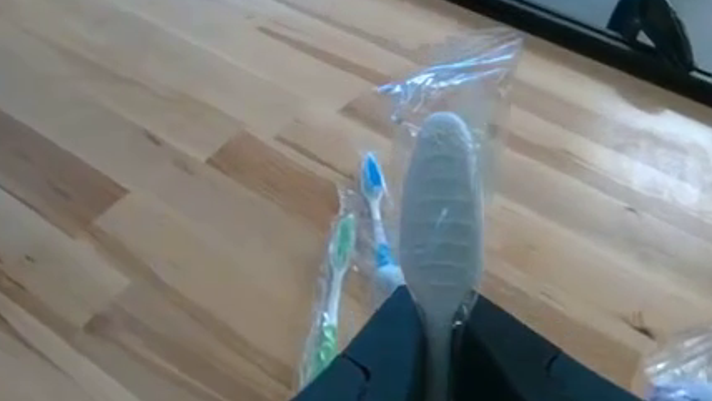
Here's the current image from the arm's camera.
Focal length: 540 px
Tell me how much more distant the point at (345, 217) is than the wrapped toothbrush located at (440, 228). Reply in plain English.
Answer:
It's 239 mm farther away.
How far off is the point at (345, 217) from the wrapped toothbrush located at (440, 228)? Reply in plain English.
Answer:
240 mm
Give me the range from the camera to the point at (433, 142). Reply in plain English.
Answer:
Approximately 98 mm.
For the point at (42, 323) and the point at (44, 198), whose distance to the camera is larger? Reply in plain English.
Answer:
That would be the point at (44, 198).
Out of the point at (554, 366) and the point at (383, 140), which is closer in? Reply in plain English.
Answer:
That's the point at (554, 366).
